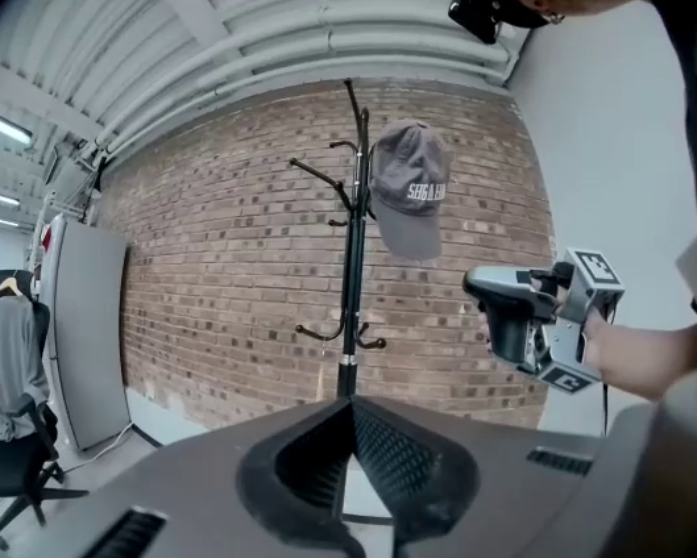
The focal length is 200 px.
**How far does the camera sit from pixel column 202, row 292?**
It's roughly 0.95 meters from the lens.

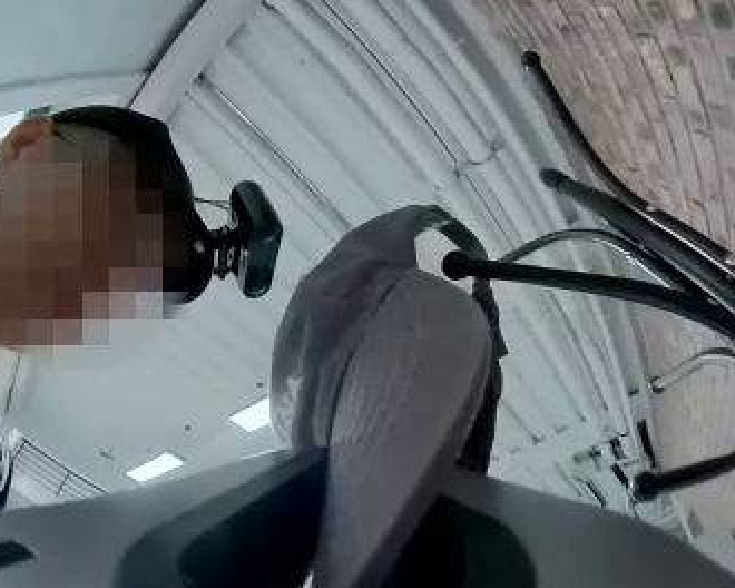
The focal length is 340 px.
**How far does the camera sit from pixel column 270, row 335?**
It's roughly 2.21 meters from the lens.

